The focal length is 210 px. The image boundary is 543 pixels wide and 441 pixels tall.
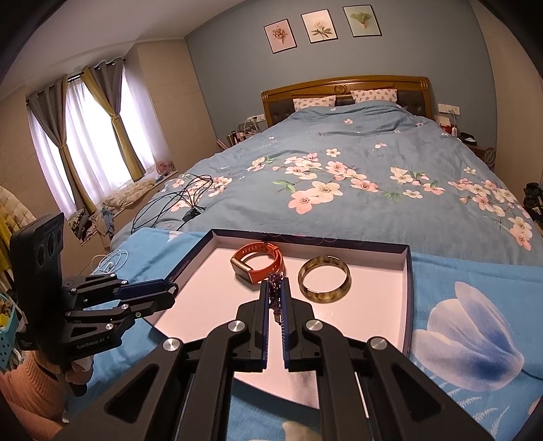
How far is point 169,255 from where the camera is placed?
36.3cm

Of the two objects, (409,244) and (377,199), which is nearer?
(409,244)

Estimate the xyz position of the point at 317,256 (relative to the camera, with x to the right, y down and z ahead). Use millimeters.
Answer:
(57, 28, 260)

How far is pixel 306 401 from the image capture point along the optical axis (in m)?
0.134

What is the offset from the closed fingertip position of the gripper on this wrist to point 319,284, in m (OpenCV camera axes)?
(0.054, 0.022, 0.106)

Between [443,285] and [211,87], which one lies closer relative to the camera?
[443,285]

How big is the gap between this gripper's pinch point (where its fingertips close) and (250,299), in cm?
12.4

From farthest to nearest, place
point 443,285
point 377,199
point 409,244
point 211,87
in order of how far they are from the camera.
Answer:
point 211,87 > point 377,199 > point 409,244 > point 443,285

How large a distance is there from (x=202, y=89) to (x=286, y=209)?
2853mm

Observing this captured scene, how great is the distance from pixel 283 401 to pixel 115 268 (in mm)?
452

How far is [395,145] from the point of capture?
0.824 meters

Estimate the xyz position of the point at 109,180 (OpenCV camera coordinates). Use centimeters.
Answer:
(-193.0, -64.8, 184.3)

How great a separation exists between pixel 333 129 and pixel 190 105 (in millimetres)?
2104

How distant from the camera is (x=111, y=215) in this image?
1.654m

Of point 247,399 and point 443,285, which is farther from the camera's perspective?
point 443,285

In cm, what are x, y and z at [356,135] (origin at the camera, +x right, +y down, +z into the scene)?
(47.6, -56.8, 102.5)

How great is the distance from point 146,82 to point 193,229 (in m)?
2.407

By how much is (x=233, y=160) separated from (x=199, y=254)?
929 mm

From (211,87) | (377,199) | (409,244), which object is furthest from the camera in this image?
(211,87)

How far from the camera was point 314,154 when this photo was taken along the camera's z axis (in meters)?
0.764

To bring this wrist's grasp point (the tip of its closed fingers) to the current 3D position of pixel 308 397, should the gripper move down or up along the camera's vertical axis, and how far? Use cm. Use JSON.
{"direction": "down", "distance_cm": 10.3}

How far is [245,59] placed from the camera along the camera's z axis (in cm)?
179.7

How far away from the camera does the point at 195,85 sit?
2193mm

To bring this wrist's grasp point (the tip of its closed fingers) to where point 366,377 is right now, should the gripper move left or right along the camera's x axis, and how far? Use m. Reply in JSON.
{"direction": "right", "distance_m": 0.032}

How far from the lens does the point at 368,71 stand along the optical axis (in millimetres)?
1386

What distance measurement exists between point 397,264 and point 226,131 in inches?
114.90

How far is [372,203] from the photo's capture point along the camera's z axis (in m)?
0.455
